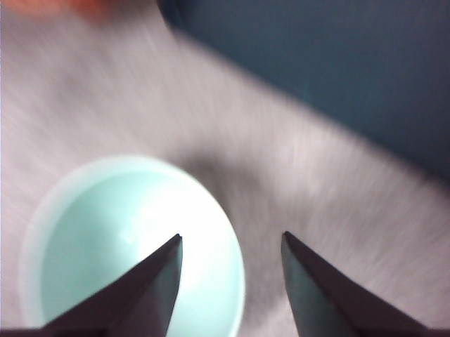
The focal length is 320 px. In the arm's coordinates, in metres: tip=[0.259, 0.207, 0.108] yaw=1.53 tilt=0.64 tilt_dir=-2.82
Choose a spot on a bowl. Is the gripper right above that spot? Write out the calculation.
Bowl: at (116, 208)
Spot straight below the gripper: (264, 242)
Gap right in the image ≈ -0.093 m
Gap up in the image ≈ 0.020 m
Image right, in the arm's axes = (cos(yaw), sin(yaw)) = (cos(1.53), sin(1.53)) = (0.041, 0.999)
Image up, in the arm's axes = (-sin(yaw), cos(yaw)) = (-0.999, 0.041)
Move = gap right × image right + gap up × image up = -0.093 × (0.041, 0.999) + 0.020 × (-0.999, 0.041) = (-0.024, -0.092) m
Goal = tip + move = (0.259, 0.207) + (-0.024, -0.092) = (0.235, 0.115) m
Distance to move = √((-0.024)² + (-0.092)²) = 0.095 m
Lined up (within 0.02 m)? 0.095 ≥ 0.02, so no
